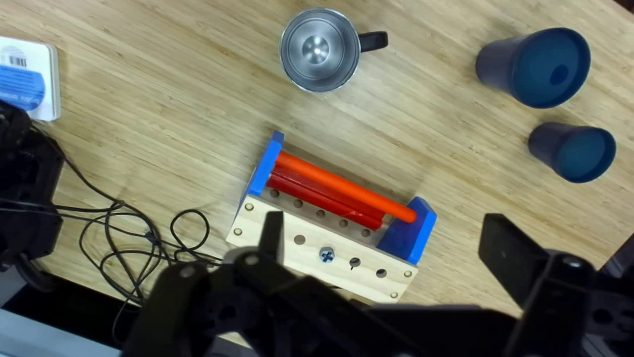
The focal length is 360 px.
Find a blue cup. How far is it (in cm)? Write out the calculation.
Location: (533, 66)
Endpoints: (527, 35), (544, 107)
Span in pixels = √((544 − 527)² + (107 − 35)²) = 74 px
True span ≈ 8.7 cm
Depth = focal length × true span / span in pixels = 360 × 8.7 / 74 = 42.3 cm
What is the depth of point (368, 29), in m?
0.493
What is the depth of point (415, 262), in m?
0.499
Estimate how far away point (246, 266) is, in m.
0.112
